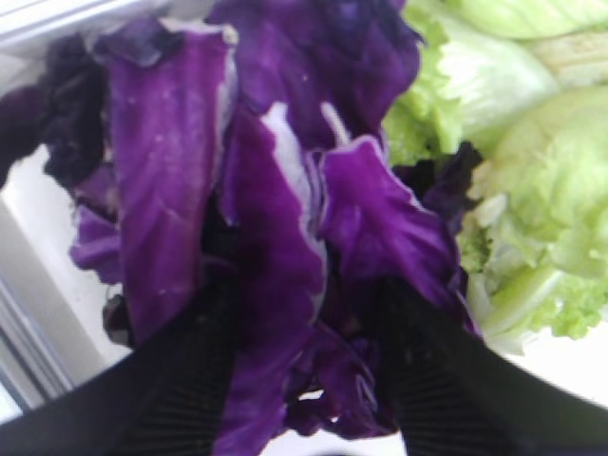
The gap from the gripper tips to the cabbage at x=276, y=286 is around 1.4 cm.
